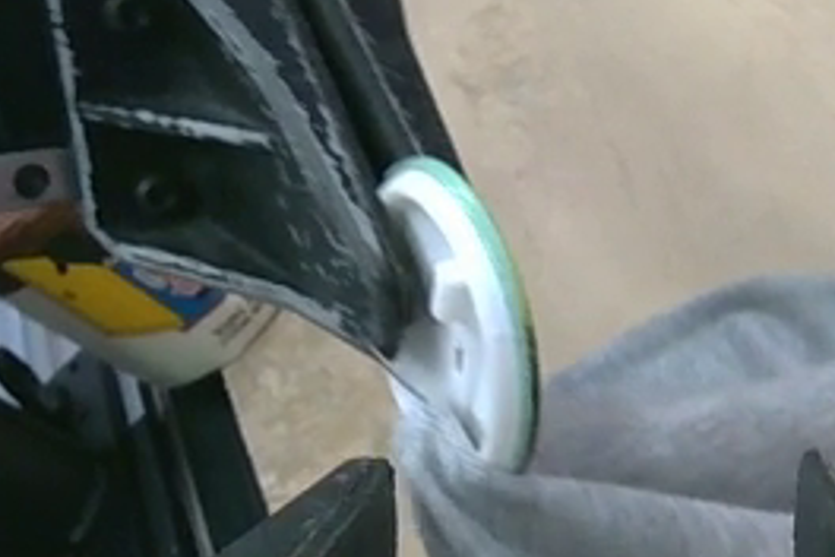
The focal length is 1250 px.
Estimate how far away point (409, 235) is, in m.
0.157
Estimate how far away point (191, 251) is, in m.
0.195
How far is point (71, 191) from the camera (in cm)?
21.3
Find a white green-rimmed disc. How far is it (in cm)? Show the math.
Pixel: (463, 343)
Edge pixels: (452, 166), (467, 438)
Size in the image = √((467 - 452)² + (438 - 166)²) = 272 px
True size ≈ 3.3 cm
Depth = focal length × true size / size in the image = 1250 × 3.3 / 272 = 15.2 cm
